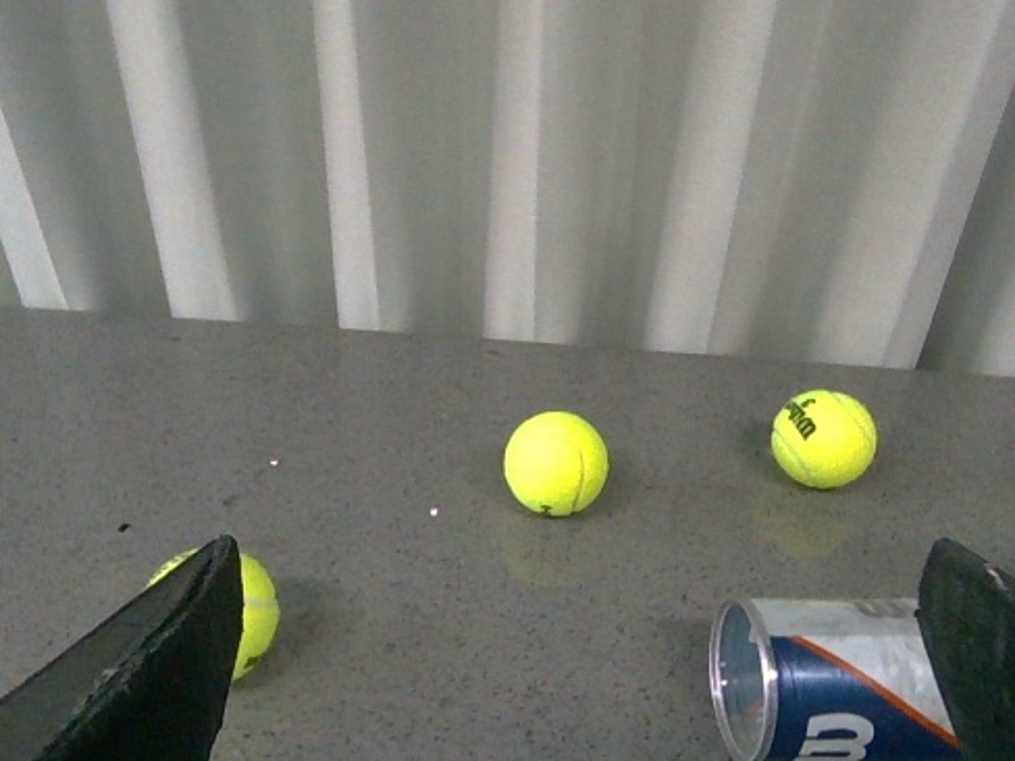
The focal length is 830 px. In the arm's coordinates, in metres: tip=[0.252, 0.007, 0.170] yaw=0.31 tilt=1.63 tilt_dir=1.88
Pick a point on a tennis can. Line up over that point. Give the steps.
Tennis can: pixel (820, 683)
Where the gripper would land: below the image
Offset right in the image: about 0.122 m
Offset up in the image: about 0.154 m
Image right, in the arm's axes = (cos(yaw), sin(yaw)) = (cos(0.31), sin(0.31)) = (0.952, 0.305)
Image up, in the arm's axes = (-sin(yaw), cos(yaw)) = (-0.305, 0.952)
Move = offset right * image right + offset up * image up = 0.122 * (0.952, 0.305) + 0.154 * (-0.305, 0.952) = (0.069, 0.184) m
Goal = tip + move = (0.252, 0.007) + (0.069, 0.184) = (0.321, 0.191) m
Length of the move = sqrt(0.069^2 + 0.184^2) = 0.197 m
Lined up before the move (within 0.02 m)? 0.197 >= 0.02, so no
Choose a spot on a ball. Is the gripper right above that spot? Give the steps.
Ball: pixel (556, 458)
Where the gripper would land: below the image
Offset right in the image: about 0.036 m
Offset up in the image: about 0.373 m
Image right, in the arm's axes = (cos(yaw), sin(yaw)) = (cos(0.31), sin(0.31)) = (0.952, 0.305)
Image up, in the arm's axes = (-sin(yaw), cos(yaw)) = (-0.305, 0.952)
Move = offset right * image right + offset up * image up = 0.036 * (0.952, 0.305) + 0.373 * (-0.305, 0.952) = (-0.079, 0.366) m
Goal = tip + move = (0.252, 0.007) + (-0.079, 0.366) = (0.173, 0.373) m
Length of the move = sqrt((-0.079)^2 + 0.366^2) = 0.374 m
Lined up (within 0.02 m)? 0.374 >= 0.02, so no
